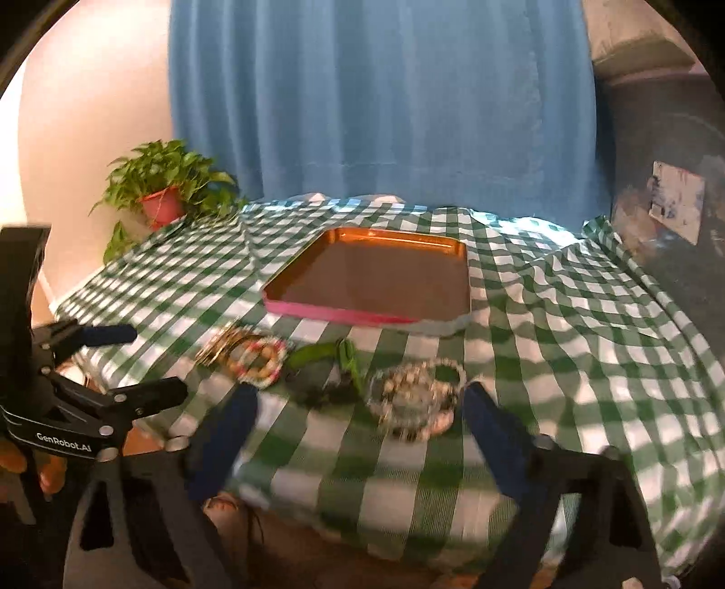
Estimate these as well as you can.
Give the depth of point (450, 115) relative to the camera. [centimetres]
Roughly 46.5 cm.

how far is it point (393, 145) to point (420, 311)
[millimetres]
About 494 mm, straight-line.

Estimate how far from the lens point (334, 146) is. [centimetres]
The depth is 60.7 cm.

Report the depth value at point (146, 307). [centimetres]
Somewhere near 34.9 cm.

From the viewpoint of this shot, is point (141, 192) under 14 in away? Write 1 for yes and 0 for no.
0

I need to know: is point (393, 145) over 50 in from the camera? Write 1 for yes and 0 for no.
0

